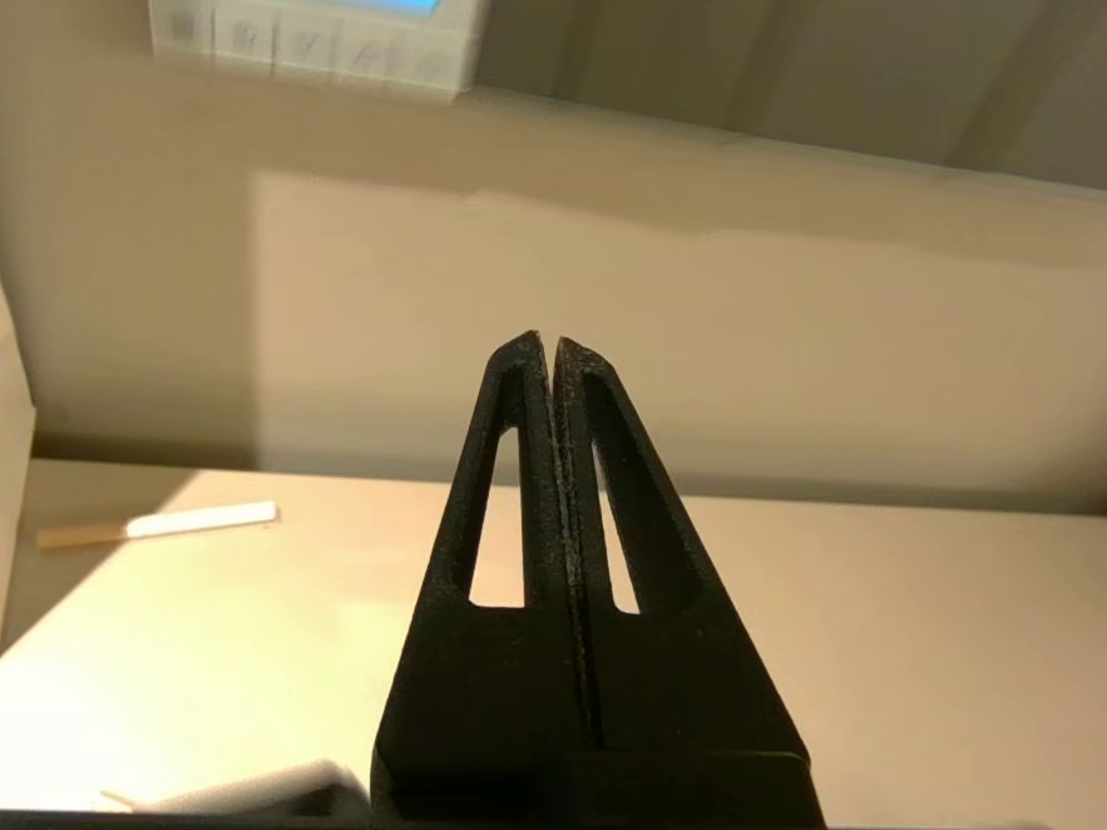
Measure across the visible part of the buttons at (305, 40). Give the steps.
True size ≈ 1.7 cm
Edge pixels: (302, 78), (308, 13)
Size in the image = √((308 - 302)² + (78 - 13)²) = 65 px
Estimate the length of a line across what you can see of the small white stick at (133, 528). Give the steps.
True size ≈ 8.8 cm
Edge pixels: (36, 541), (277, 510)
Size in the image = √((277 - 36)² + (541 - 510)²) = 243 px
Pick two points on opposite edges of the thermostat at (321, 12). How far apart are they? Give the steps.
True size ≈ 9.0 cm
Edge pixels: (151, 12), (484, 12)
Size in the image = 484 - 151 = 333 px
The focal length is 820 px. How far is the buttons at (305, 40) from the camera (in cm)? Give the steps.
Distance from the camera = focal length · true size / size in the image = 820 · 1.7 / 65 = 21.4 cm
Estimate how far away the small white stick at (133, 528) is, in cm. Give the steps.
Distance from the camera = focal length · true size / size in the image = 820 · 8.8 / 243 = 29.7 cm
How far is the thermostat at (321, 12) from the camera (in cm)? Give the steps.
Distance from the camera = focal length · true size / size in the image = 820 · 9.0 / 333 = 22.2 cm
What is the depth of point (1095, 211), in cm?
32.0
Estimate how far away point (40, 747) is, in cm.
25.6
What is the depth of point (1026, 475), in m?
0.456
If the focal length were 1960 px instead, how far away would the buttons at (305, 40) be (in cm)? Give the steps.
Distance from the camera = focal length · true size / size in the image = 1960 · 1.7 / 65 = 51.3 cm
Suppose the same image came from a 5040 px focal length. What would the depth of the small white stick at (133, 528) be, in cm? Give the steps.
Distance from the camera = focal length · true size / size in the image = 5040 · 8.8 / 243 = 182.5 cm
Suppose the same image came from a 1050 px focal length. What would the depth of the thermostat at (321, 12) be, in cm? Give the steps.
Distance from the camera = focal length · true size / size in the image = 1050 · 9.0 / 333 = 28.4 cm
